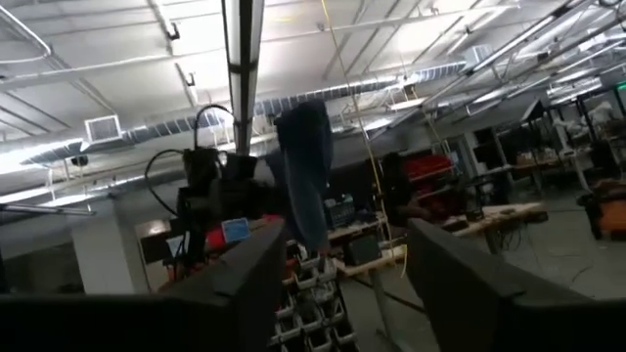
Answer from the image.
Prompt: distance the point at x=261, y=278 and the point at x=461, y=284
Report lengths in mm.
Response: 46 millimetres.

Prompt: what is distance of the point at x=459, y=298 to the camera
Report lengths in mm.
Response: 74 millimetres.

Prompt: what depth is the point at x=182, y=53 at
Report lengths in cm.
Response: 309.5 centimetres.

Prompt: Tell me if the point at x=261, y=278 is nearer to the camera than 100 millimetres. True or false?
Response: True.

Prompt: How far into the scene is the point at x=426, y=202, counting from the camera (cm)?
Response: 549.4 centimetres.

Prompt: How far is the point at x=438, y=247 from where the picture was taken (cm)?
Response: 8.2 centimetres.

